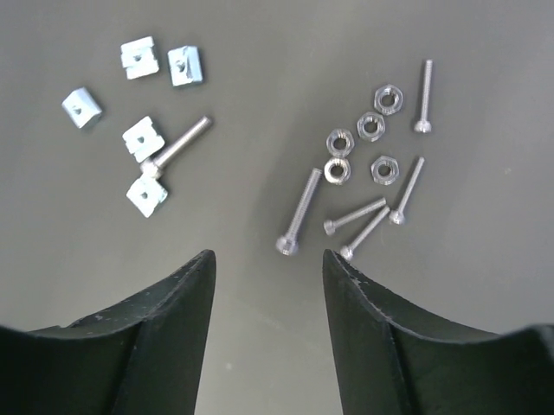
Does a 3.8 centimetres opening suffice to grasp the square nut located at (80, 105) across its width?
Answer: yep
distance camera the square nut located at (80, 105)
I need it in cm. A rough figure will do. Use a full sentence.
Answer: In camera coordinates, the square nut located at (80, 105) has a depth of 20 centimetres.
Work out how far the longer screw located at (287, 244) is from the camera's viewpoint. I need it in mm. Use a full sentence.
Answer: Along the camera's viewing axis, the longer screw located at (287, 244) is 191 millimetres out.
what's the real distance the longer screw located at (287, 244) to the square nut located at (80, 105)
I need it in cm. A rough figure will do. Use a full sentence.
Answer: As the crow flies, the longer screw located at (287, 244) to the square nut located at (80, 105) is 15 centimetres.
